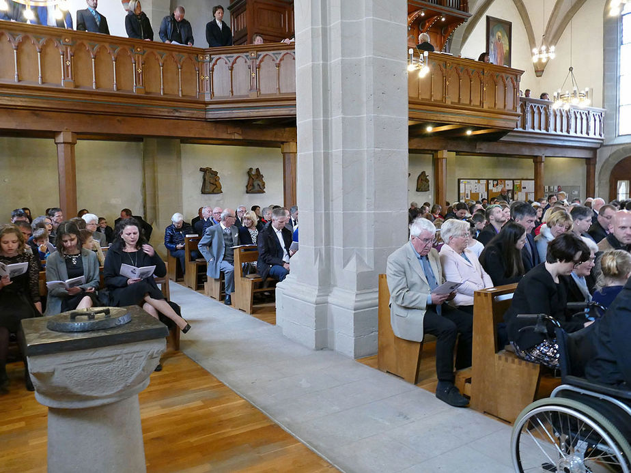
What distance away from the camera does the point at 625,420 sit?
2266 mm

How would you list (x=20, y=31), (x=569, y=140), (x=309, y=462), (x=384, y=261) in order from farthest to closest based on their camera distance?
(x=569, y=140) > (x=20, y=31) > (x=384, y=261) > (x=309, y=462)

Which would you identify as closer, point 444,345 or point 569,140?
point 444,345

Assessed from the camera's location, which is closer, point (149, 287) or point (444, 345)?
point (444, 345)

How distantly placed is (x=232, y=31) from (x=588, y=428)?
13.3 m

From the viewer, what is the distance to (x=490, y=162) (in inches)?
702

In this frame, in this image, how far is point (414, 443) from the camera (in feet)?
10.2

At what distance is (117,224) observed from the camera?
5.23m

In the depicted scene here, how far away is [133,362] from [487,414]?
248 cm

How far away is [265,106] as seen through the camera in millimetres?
9797

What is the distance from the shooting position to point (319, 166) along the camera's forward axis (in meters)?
4.97

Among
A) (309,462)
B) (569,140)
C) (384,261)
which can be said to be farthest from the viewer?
(569,140)

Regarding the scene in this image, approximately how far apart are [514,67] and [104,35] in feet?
51.1

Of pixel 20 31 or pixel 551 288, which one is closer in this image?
pixel 551 288

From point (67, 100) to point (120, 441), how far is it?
8011 millimetres

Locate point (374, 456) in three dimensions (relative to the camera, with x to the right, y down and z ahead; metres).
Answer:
(0.35, 1.32, 2.97)

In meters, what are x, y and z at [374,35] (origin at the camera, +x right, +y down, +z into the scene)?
(0.56, -1.92, 4.71)

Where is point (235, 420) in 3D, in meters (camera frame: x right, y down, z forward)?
(-0.56, 1.29, 3.47)

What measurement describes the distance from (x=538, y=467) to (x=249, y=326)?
3.75m

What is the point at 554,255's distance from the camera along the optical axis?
329 centimetres

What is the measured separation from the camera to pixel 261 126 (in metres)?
11.0

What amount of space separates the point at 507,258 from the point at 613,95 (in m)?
17.3

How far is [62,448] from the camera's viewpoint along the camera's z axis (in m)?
2.32
